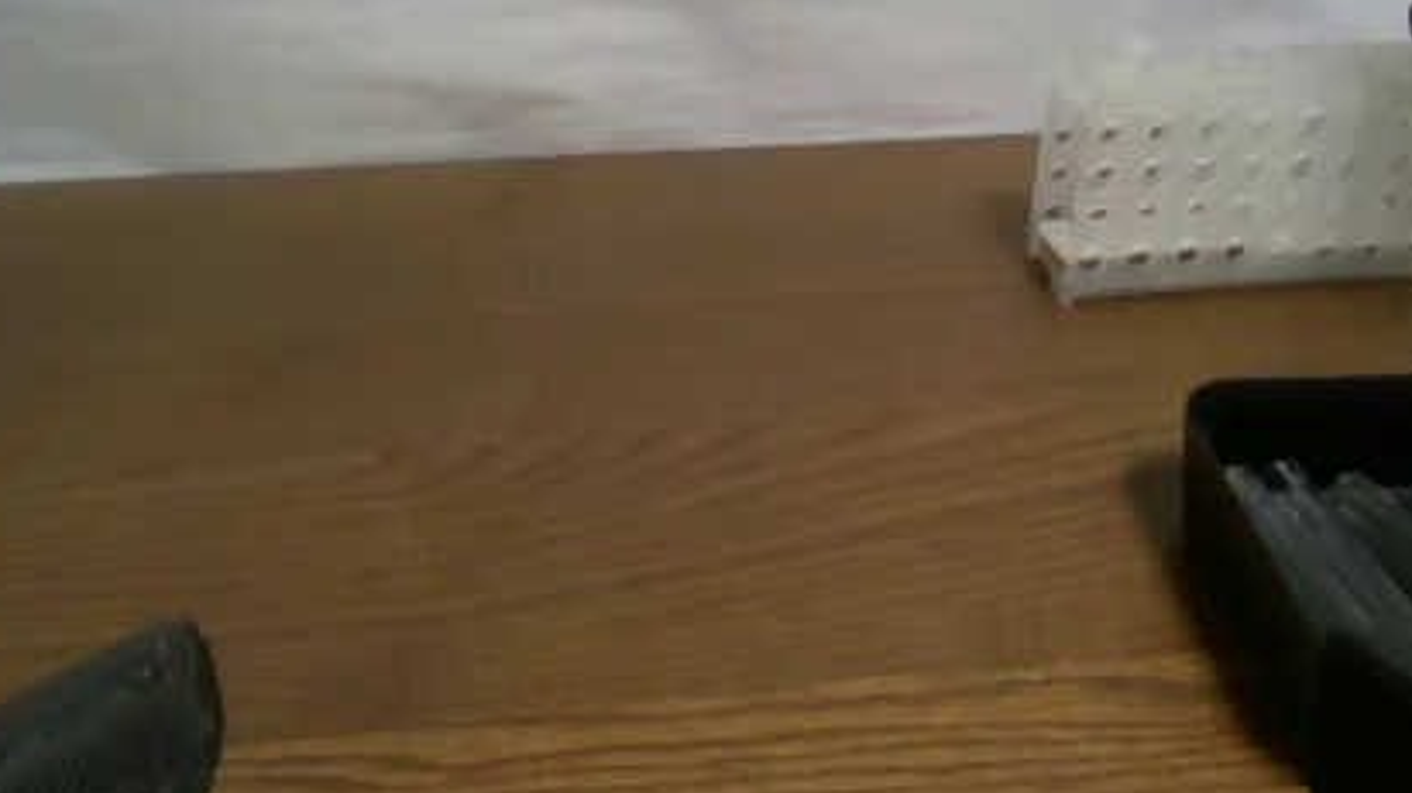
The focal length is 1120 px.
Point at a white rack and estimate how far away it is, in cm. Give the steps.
Position in the image: (1245, 169)
Edge pixels: (1255, 54), (1272, 280)
Size in pixels = √((1272 - 1255)² + (280 - 54)²) = 227 px
True size ≈ 9.9 cm
Distance = focal length · true size / size in pixels = 1120 · 9.9 / 227 = 48.8 cm
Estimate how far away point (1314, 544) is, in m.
0.345
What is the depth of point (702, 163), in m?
0.624
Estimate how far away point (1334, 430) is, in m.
0.364
